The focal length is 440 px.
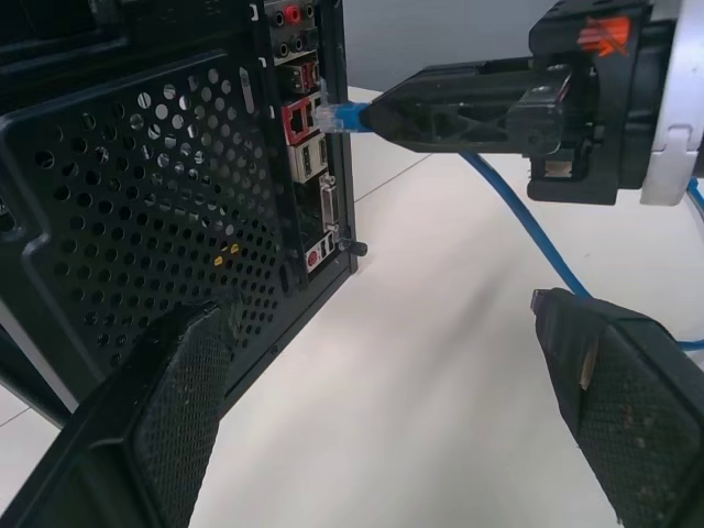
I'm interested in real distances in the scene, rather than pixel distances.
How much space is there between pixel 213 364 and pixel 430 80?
12.2cm

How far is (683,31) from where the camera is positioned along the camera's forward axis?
107 millimetres

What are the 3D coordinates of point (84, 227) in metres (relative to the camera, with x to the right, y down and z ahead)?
(-0.085, -0.013, 0.136)

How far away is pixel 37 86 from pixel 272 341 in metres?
0.170

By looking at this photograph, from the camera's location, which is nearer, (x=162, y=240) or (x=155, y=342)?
(x=155, y=342)

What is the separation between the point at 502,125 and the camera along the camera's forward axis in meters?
0.140

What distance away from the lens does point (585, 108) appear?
0.130 meters

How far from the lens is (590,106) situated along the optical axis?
0.421 feet

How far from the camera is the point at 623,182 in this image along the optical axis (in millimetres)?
134

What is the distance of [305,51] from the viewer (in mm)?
207

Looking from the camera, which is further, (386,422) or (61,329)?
(386,422)

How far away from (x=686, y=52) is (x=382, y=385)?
7.44 inches

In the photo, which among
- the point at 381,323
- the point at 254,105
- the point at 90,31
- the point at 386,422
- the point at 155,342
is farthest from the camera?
the point at 381,323

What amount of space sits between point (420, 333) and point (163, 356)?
0.212 m

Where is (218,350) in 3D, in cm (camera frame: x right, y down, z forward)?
(-2.7, 1.7, 8.8)

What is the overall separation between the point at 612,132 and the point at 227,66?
0.137 metres

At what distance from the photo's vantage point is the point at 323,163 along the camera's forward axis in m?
0.249

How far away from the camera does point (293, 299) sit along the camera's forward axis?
0.851 ft

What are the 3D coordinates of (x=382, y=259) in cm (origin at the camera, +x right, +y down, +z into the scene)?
(2.2, -0.7, 33.0)

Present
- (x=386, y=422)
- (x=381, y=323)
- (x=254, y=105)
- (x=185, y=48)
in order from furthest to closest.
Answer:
(x=381, y=323)
(x=386, y=422)
(x=254, y=105)
(x=185, y=48)

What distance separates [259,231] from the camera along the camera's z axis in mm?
212

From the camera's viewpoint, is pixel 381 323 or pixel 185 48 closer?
pixel 185 48

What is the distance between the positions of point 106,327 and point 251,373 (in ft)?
0.332
